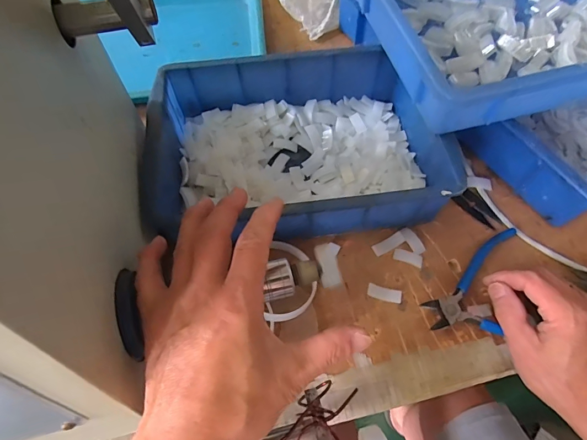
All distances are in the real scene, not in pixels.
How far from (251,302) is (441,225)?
10.87 inches

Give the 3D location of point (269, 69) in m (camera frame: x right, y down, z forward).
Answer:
(-0.027, -0.172, 0.430)

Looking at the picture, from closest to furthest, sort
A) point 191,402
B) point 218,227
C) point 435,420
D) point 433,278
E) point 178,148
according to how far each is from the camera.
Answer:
1. point 191,402
2. point 218,227
3. point 433,278
4. point 178,148
5. point 435,420

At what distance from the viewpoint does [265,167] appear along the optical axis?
1.417 feet

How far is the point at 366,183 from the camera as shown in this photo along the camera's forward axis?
16.21 inches

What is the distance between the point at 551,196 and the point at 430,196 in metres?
0.148

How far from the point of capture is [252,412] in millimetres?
197

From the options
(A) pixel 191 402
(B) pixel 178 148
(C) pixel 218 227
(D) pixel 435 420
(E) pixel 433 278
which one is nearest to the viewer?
(A) pixel 191 402

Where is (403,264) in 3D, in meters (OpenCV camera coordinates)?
(0.114, 0.047, 0.391)

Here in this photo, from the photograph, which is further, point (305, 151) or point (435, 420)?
point (435, 420)

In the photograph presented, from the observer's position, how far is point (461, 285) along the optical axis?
0.359m

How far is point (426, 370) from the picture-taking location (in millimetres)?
344

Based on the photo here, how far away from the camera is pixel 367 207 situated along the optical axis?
1.169 feet

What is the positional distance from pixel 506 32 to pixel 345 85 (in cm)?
17.8

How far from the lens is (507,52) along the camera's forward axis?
396 millimetres

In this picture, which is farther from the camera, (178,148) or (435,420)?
(435,420)

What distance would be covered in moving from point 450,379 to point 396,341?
0.056m

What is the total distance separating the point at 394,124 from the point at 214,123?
216 millimetres

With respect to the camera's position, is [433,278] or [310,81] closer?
[433,278]

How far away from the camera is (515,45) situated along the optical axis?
1.282 feet

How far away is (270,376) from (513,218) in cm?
34.4

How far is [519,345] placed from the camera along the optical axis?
31.8cm

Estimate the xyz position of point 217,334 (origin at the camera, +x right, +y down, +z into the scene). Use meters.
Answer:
(-0.041, 0.061, 0.201)
